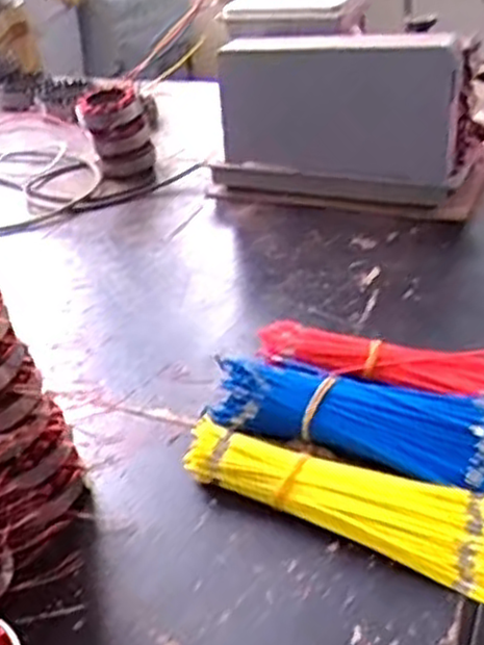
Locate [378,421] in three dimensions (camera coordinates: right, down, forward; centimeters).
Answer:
(10.4, 7.6, 60.8)

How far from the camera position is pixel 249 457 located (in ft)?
1.944

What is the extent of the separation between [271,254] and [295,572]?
456 mm

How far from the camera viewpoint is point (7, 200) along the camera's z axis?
3.647 ft

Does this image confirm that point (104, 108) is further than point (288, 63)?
Yes

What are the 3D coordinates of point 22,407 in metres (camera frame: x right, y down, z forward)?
(-0.145, 0.056, 0.522)

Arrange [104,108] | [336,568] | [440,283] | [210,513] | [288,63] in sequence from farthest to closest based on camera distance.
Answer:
[104,108] > [288,63] > [440,283] > [210,513] > [336,568]

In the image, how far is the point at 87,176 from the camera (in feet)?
3.774

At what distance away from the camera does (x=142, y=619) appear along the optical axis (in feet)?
1.715

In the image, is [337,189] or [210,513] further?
[337,189]

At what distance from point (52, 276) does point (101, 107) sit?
277 millimetres

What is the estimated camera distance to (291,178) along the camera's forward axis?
39.88 inches

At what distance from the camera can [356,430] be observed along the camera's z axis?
607mm

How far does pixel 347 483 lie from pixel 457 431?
9.3 centimetres

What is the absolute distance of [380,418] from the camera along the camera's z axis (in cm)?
60.9

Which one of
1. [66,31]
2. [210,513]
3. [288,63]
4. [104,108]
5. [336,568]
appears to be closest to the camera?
[336,568]

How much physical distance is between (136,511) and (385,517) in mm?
188

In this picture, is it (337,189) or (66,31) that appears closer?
(337,189)

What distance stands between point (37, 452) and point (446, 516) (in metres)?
0.291

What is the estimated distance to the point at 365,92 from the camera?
92.2cm

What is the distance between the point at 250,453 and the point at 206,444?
0.039m

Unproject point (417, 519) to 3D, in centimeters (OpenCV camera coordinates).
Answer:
(11.9, 13.3, 53.9)

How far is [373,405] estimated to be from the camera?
24.30 inches
